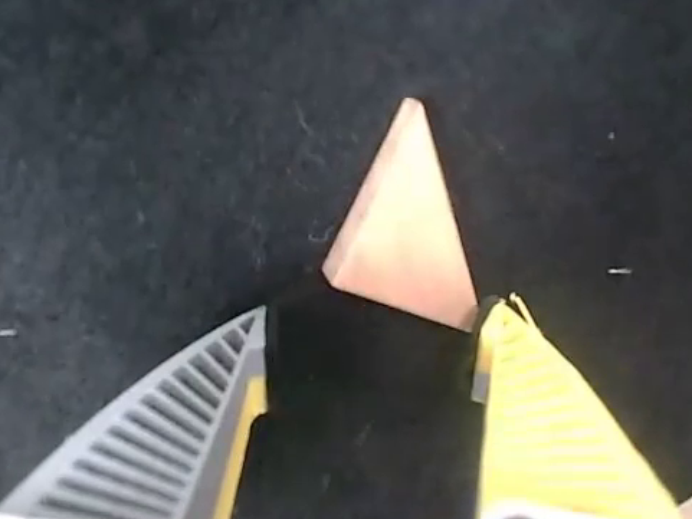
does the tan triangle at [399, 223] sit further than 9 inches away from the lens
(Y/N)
N
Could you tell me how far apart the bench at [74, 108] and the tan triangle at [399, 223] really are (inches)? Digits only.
2.6
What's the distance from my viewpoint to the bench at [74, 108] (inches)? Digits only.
4.7
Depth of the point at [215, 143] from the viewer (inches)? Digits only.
4.8
